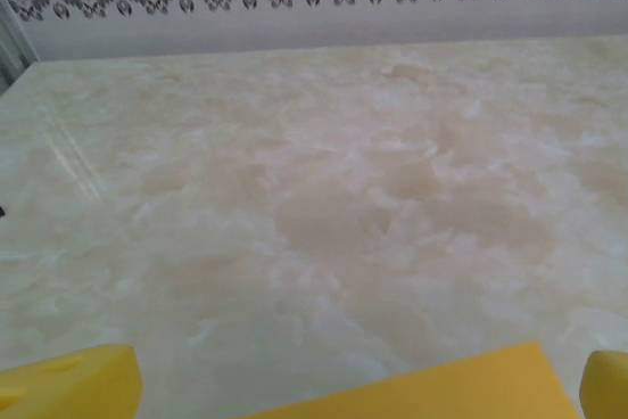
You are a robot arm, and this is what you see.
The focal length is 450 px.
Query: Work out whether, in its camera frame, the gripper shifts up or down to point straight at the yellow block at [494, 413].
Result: down
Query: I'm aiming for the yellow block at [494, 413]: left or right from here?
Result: right
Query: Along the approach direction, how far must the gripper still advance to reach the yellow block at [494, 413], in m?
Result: 0.069
